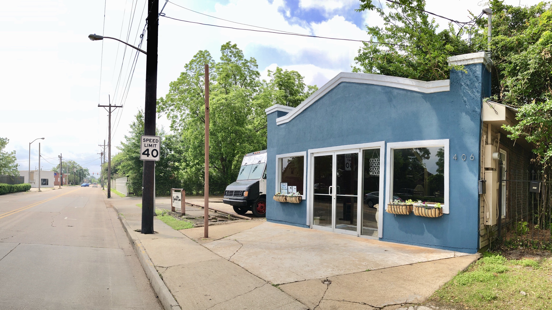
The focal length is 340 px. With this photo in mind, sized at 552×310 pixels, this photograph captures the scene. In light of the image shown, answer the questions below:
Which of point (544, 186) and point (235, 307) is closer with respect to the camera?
point (235, 307)

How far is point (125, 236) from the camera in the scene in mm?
10961

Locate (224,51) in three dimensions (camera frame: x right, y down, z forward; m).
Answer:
(-5.05, -10.09, 32.91)

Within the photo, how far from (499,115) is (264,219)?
8992mm

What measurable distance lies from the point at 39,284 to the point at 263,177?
1057 centimetres

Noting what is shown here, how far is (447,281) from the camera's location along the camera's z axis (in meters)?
5.30

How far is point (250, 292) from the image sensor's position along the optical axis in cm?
502

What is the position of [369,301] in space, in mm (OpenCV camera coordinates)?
(1286, 2021, 4633)

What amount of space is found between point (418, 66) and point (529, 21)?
10.7 feet

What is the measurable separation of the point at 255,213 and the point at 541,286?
36.9 ft

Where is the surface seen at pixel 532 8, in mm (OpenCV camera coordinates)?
(8360, -4786, 10969)

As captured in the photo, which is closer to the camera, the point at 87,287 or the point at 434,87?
the point at 87,287

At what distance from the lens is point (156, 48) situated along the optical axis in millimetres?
10711

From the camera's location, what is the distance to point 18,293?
16.2 ft

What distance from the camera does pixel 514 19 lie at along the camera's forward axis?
11281mm

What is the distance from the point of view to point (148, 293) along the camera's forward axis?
5449 millimetres

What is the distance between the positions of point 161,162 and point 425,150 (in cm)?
2955

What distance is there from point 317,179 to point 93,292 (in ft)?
22.3

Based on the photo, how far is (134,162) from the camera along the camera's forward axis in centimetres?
3195

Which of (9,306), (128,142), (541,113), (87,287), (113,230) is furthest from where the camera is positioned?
(128,142)

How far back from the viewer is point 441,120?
294 inches

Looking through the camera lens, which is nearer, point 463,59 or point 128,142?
point 463,59

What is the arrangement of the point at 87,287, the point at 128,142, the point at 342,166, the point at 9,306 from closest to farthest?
the point at 9,306 < the point at 87,287 < the point at 342,166 < the point at 128,142
